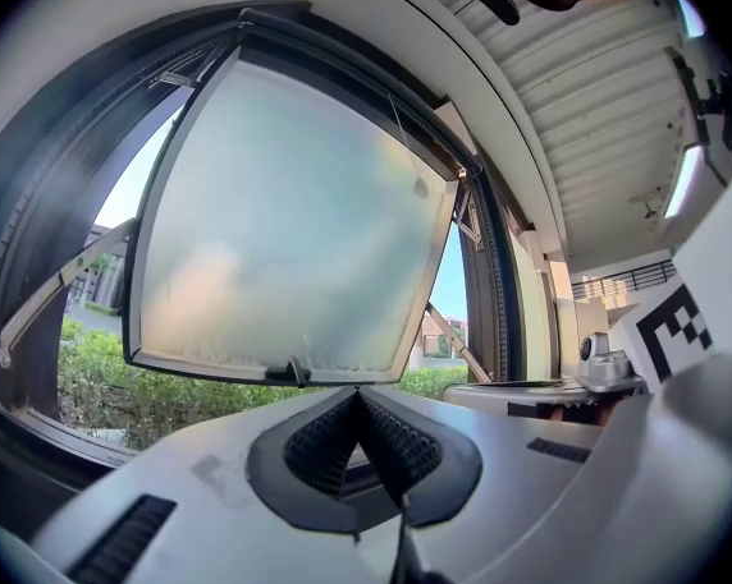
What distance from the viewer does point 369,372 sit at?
24.20 inches

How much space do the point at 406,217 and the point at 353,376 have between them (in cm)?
52.7

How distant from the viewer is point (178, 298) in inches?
12.04

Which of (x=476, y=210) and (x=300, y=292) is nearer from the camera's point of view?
(x=300, y=292)

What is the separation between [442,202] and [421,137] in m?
0.242

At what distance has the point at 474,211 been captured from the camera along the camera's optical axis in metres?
0.560

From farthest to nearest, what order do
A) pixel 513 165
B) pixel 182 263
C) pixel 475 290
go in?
pixel 513 165, pixel 475 290, pixel 182 263

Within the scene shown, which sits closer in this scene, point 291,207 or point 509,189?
point 291,207

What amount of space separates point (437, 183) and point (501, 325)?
1.685 feet

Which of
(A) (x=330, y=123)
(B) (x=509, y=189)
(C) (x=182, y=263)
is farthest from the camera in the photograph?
(B) (x=509, y=189)

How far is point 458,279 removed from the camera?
0.592m

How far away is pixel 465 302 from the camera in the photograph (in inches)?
21.92

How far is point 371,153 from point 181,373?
0.740 m

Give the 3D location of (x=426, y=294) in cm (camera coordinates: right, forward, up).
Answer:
(20.5, 64.0, -0.8)

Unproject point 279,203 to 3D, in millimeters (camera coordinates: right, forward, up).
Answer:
(-192, 387, 200)

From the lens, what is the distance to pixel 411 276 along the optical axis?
25.21 inches

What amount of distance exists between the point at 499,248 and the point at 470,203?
0.623 feet

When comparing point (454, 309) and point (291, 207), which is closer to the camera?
point (291, 207)

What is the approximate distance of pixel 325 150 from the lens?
16.14 inches

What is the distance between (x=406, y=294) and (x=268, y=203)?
1.594ft

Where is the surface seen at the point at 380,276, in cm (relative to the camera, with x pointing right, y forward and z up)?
(4.4, 57.6, 4.6)

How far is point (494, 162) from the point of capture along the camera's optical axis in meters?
1.170

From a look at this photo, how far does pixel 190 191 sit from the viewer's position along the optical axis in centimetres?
27.9
